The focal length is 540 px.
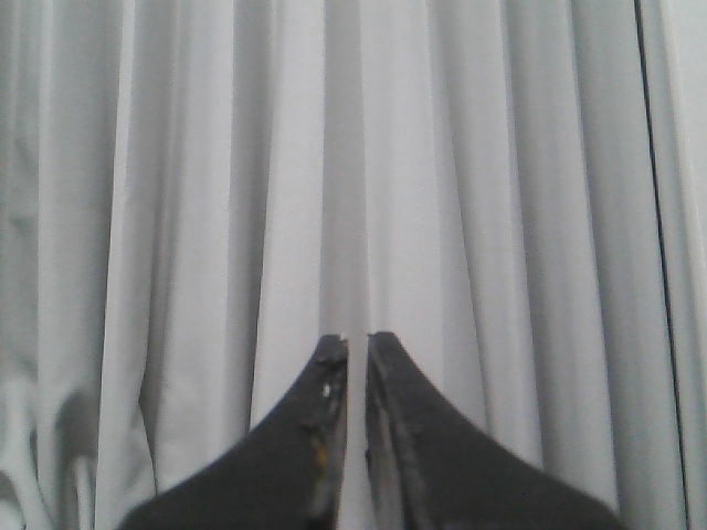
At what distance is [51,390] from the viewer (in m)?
0.612

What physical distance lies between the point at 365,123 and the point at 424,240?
188mm

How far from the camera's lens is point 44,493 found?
0.606 meters

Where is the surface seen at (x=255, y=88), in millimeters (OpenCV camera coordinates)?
(-130, -204, 722)

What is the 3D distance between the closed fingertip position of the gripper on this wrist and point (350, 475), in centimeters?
62.3

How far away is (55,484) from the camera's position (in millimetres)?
612

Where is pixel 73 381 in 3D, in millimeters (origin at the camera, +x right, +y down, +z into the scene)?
(-315, 156, 618)

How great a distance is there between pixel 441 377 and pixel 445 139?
31.8cm

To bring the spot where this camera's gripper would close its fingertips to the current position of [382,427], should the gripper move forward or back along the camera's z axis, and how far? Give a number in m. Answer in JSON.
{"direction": "back", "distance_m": 0.033}

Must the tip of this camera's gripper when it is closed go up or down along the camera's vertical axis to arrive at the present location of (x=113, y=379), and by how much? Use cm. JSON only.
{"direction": "down", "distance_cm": 11.9}

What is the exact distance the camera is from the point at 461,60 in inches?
32.37

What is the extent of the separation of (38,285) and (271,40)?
43.1cm

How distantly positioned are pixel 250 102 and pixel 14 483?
0.517m

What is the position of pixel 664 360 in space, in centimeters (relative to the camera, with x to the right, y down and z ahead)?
(45.8, 17.4, 81.2)

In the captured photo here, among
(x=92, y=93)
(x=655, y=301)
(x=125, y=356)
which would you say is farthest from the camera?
(x=655, y=301)

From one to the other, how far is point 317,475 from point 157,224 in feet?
2.183

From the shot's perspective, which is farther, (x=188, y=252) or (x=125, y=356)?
(x=188, y=252)

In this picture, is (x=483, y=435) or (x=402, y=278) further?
(x=402, y=278)

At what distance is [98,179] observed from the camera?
0.666 m

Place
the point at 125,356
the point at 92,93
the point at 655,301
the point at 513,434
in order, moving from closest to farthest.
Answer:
the point at 125,356 → the point at 92,93 → the point at 513,434 → the point at 655,301

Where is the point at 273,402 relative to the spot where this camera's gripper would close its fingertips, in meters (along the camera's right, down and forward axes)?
(-0.097, 0.159, 0.542)

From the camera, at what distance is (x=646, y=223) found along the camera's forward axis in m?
0.844

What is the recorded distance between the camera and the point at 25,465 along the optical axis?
0.607 metres

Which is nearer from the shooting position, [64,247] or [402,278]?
[64,247]

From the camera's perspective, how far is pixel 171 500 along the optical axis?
0.056 meters

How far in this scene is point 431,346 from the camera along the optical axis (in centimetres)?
70.6
